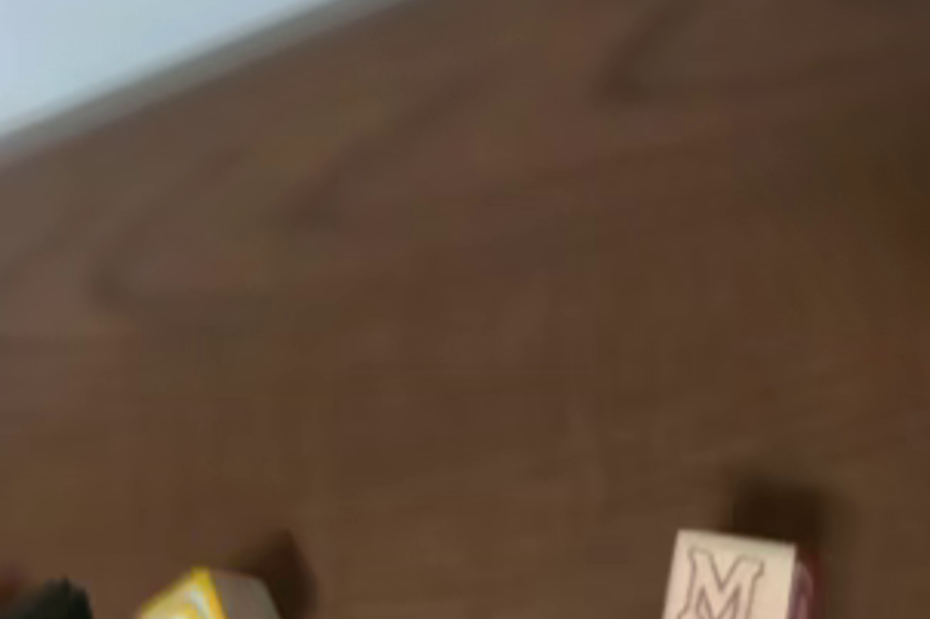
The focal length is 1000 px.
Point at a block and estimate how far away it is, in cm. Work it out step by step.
Location: (737, 583)
Opposite edges: (669, 594), (809, 616)
Size in pixels = √((809 − 669)² + (616 − 594)²) = 142 px
Physical size ≈ 3.4 cm
Distance from the camera = focal length × physical size / size in pixels = 1000 × 3.4 / 142 = 23.9 cm
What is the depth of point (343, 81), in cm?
42.0
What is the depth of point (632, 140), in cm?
34.6
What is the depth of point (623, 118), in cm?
35.1
